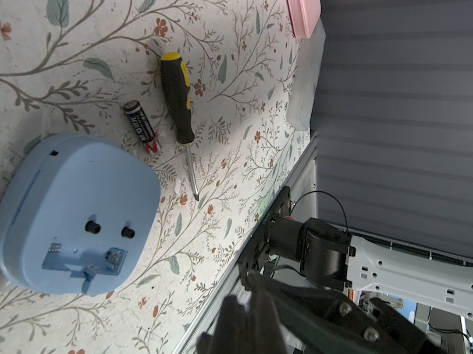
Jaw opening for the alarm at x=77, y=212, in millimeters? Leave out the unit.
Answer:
92
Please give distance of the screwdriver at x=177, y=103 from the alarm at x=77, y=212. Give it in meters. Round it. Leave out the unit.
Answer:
0.12
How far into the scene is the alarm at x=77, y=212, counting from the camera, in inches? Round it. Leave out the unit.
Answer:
7
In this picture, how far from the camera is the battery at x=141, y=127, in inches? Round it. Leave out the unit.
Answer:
10
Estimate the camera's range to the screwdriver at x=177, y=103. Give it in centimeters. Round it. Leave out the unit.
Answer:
27
